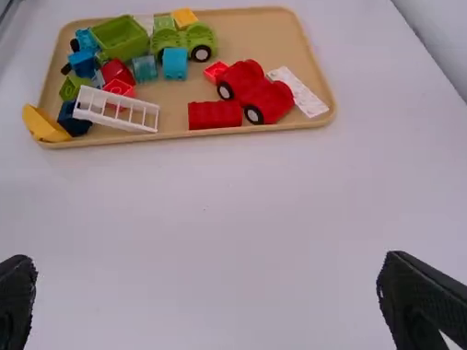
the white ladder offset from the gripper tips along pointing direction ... 34.3 cm
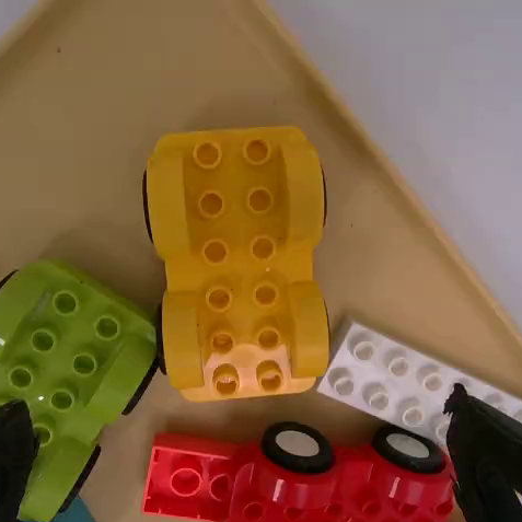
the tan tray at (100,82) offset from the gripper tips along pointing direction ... 9.7 cm
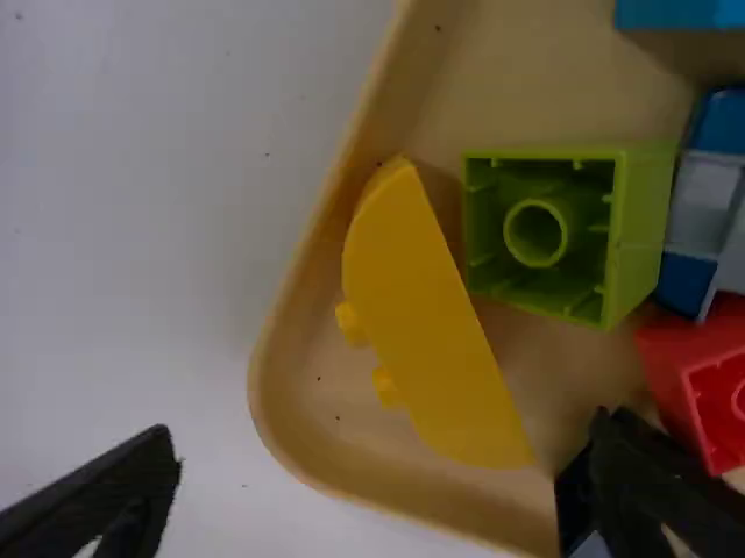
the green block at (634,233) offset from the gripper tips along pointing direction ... 0.7 cm
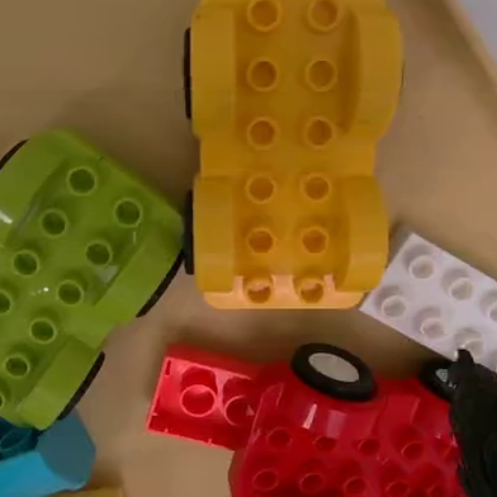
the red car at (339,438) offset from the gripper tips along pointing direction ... 3.3 cm
